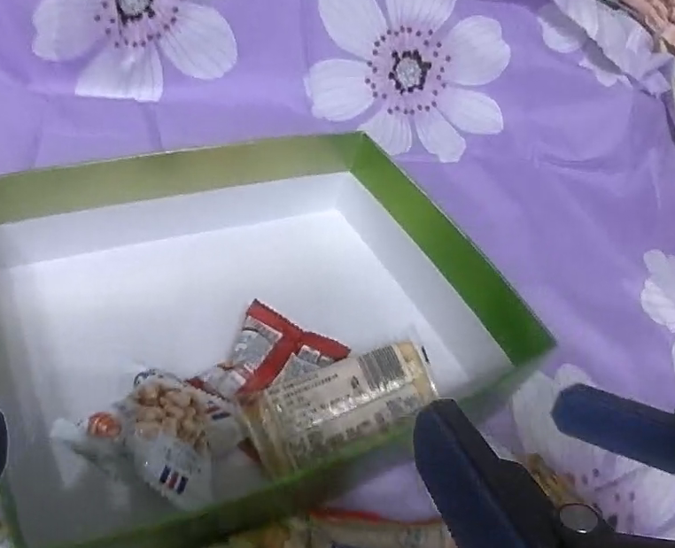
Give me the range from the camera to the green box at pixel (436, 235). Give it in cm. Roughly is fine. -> approximately 34 cm
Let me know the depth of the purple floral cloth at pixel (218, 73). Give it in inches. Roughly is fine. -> approximately 20 in
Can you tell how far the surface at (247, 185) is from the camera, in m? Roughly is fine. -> approximately 0.35 m
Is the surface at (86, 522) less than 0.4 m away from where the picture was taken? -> yep
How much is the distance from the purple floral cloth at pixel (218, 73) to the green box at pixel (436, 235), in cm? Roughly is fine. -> approximately 31 cm
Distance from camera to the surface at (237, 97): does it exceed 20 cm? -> yep
